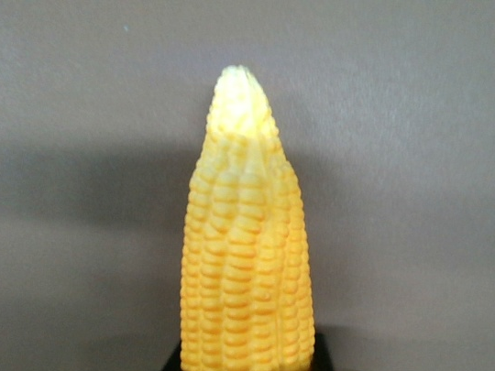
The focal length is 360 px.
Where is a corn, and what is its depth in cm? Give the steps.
Position in the image: (247, 315)
Edges: (183, 253), (307, 253)
Apparent size = 307 - 183 = 124 px
Physical size ~ 4.2 cm
Depth = focal length * physical size / apparent size = 360 * 4.2 / 124 = 12.2 cm
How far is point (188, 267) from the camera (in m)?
0.12
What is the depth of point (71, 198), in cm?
13.7
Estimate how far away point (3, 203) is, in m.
0.14
